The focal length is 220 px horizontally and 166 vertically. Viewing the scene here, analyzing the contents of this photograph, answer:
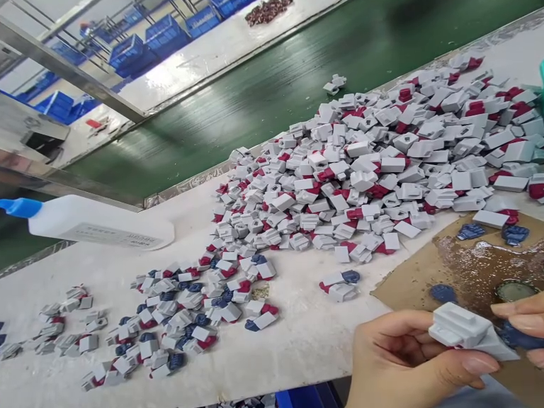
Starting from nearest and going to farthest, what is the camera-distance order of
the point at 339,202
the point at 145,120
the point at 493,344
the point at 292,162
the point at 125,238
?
the point at 493,344 → the point at 339,202 → the point at 292,162 → the point at 125,238 → the point at 145,120

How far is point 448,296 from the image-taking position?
176 millimetres

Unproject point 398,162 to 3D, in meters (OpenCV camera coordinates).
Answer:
(0.136, -0.059, 0.230)

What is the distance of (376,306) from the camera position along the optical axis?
0.21m

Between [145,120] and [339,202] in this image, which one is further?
[145,120]

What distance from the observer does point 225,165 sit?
440 millimetres

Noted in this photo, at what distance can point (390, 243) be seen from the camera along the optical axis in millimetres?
221

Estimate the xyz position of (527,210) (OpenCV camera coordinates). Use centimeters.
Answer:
(25.0, 0.8, 18.9)

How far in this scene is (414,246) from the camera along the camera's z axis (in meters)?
0.22

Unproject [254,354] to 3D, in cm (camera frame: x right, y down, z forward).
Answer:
(-1.9, 22.9, 24.0)

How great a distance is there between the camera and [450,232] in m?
0.21

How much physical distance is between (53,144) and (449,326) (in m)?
1.47

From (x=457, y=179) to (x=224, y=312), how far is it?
324 mm

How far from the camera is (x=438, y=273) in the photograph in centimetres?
19.5

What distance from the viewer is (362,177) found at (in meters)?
0.22

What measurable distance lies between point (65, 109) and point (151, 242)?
8.043 feet

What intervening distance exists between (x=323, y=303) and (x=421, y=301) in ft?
0.33

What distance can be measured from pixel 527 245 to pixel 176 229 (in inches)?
18.45

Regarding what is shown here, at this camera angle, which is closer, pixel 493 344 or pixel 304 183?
pixel 493 344

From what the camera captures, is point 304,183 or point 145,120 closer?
point 304,183

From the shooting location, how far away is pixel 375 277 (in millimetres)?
222

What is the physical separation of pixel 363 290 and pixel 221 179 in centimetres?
33.3

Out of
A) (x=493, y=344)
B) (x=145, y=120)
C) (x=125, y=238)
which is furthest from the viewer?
(x=145, y=120)
